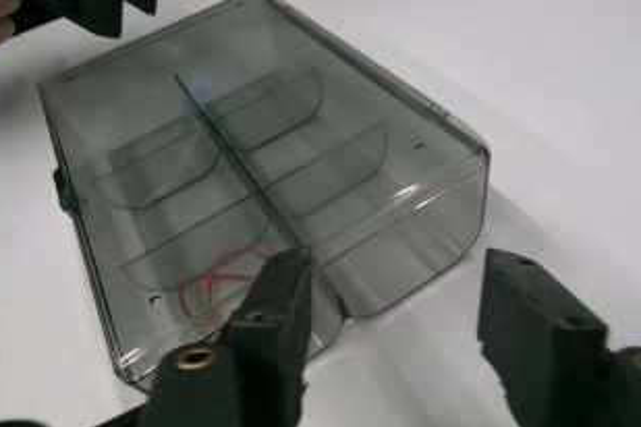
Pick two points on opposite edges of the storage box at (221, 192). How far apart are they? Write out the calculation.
Real size ≈ 13.2 cm
Edge pixels: (79, 239), (452, 118)
Size in the image = √((452 - 79)² + (239 - 118)²) = 392 px
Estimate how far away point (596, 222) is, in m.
0.174
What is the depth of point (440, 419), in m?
0.141
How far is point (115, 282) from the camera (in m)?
0.151
